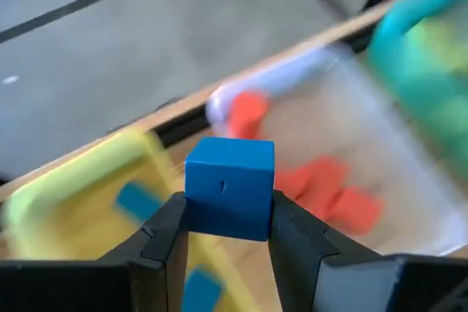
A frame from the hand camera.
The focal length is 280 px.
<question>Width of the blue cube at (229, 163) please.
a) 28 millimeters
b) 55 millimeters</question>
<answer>a) 28 millimeters</answer>
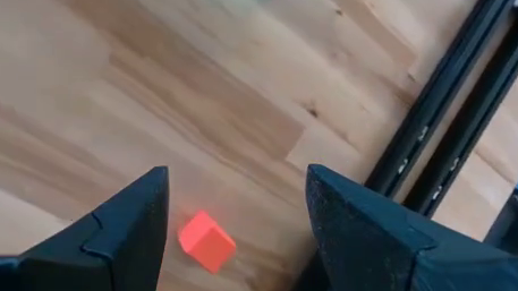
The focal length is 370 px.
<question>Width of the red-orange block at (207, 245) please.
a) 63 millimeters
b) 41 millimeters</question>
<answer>b) 41 millimeters</answer>
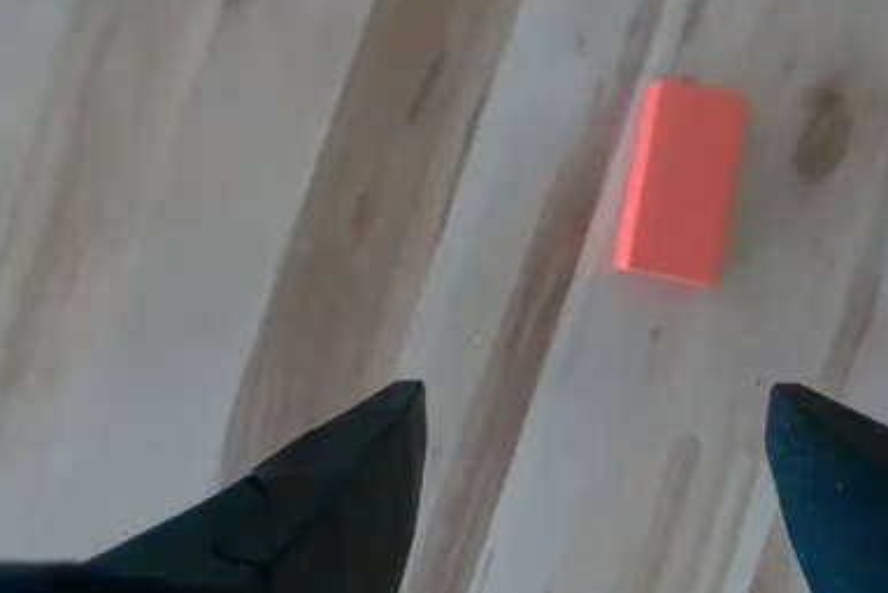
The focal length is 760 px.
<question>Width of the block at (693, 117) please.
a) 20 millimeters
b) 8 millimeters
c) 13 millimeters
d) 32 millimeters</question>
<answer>d) 32 millimeters</answer>
